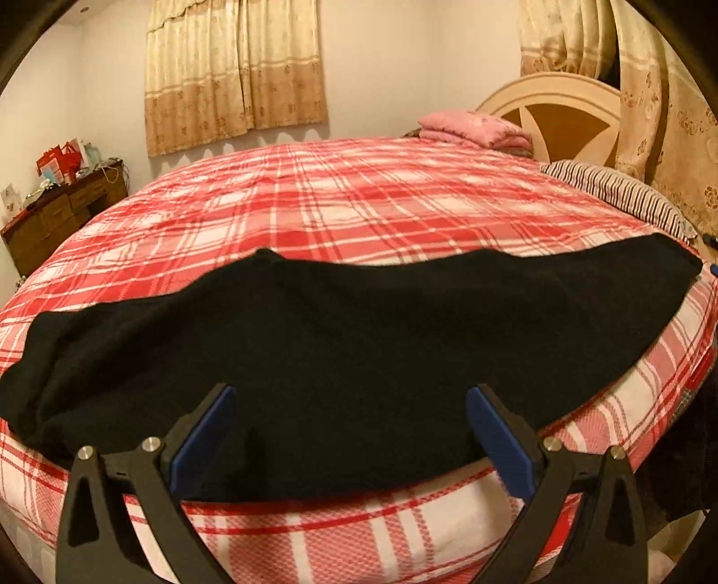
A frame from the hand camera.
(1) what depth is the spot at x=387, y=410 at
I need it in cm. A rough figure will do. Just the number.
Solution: 13
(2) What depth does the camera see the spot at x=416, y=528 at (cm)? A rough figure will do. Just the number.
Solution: 9
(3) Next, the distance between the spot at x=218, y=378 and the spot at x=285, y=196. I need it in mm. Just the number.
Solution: 328
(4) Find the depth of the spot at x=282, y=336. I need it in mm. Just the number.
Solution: 163
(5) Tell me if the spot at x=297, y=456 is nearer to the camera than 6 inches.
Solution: yes
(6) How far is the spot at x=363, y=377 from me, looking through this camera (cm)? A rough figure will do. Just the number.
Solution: 14
